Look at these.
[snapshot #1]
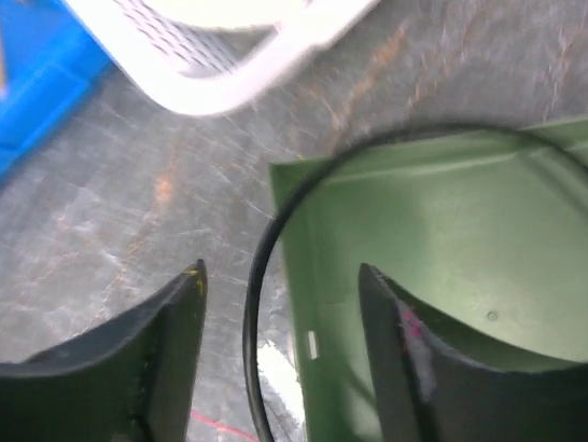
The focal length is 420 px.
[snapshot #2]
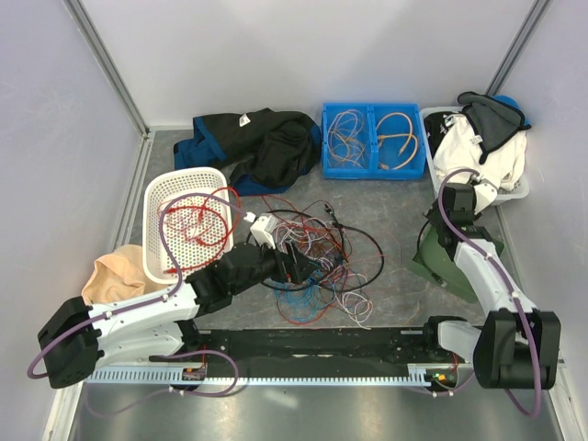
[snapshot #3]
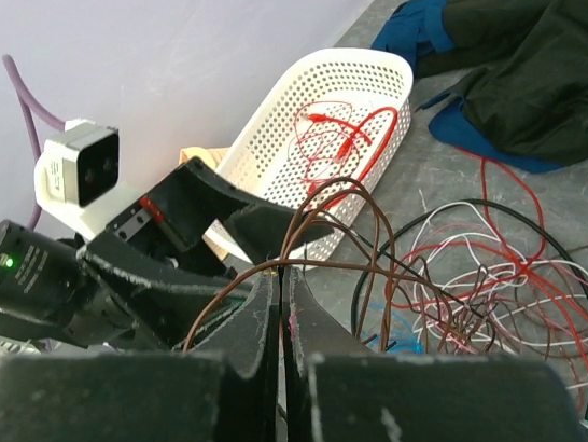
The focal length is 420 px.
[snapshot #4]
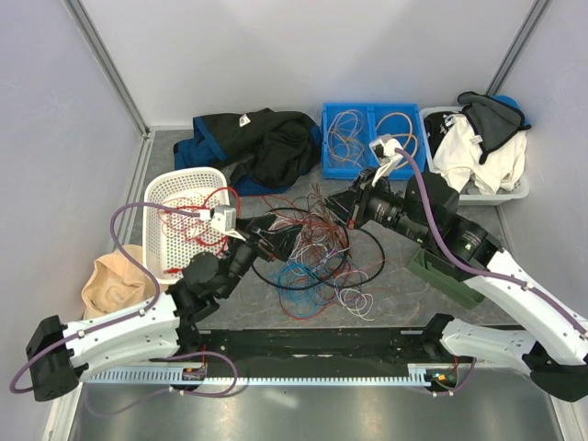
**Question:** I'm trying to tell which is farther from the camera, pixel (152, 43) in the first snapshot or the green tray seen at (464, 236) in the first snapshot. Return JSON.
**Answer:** {"value": "green tray seen at (464, 236) in the first snapshot"}

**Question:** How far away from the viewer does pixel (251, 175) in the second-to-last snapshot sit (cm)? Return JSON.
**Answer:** {"value_cm": 70.7}

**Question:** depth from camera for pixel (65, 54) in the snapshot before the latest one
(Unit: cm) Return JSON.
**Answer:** {"value_cm": 61.6}

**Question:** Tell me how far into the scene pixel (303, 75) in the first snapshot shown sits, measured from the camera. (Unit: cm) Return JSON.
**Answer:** {"value_cm": 25.9}

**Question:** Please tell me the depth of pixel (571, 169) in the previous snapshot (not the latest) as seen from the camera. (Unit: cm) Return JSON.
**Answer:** {"value_cm": 48.7}

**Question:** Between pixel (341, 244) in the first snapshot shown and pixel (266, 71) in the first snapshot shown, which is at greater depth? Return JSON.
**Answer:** {"value": "pixel (341, 244) in the first snapshot shown"}

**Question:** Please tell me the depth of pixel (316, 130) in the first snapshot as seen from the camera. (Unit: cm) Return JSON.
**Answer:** {"value_cm": 25.6}

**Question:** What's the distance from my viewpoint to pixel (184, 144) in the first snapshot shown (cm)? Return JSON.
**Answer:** {"value_cm": 27.6}

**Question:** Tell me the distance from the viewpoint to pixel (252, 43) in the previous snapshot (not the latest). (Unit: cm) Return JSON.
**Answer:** {"value_cm": 78.9}

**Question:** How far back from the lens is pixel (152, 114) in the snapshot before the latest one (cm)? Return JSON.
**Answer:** {"value_cm": 74.2}

